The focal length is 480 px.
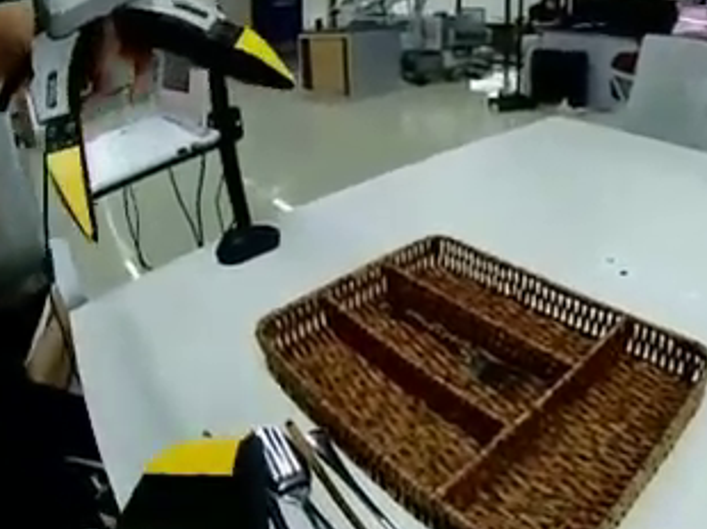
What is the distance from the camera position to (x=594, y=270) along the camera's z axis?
0.54 metres

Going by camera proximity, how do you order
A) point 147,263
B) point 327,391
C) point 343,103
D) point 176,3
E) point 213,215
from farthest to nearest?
1. point 343,103
2. point 213,215
3. point 147,263
4. point 327,391
5. point 176,3

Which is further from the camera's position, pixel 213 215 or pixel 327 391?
pixel 213 215

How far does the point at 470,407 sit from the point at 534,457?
0.06 m

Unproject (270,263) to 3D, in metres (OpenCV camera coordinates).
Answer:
(-0.118, -0.001, 0.672)

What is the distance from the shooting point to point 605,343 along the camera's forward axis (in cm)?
37.0

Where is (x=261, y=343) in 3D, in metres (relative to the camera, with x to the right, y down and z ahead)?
(-0.091, 0.073, 0.452)

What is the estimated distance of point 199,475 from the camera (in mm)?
90

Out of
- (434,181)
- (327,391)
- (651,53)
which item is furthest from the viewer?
(651,53)

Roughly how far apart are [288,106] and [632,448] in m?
5.19

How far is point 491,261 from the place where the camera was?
0.51 meters

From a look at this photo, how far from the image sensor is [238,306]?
1.957ft

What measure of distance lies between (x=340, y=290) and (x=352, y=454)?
0.19 meters

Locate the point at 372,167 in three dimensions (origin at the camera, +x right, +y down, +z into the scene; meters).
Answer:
(0.116, -0.637, 3.170)

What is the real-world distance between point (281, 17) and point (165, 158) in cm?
632.9

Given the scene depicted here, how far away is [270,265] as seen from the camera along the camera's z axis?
0.67m

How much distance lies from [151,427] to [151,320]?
0.19 m

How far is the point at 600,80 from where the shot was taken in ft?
12.48

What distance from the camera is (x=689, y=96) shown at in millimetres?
890

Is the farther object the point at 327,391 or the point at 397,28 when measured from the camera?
the point at 397,28

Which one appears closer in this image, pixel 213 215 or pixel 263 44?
pixel 263 44

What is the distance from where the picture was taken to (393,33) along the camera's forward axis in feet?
16.24

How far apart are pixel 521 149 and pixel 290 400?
2.430ft
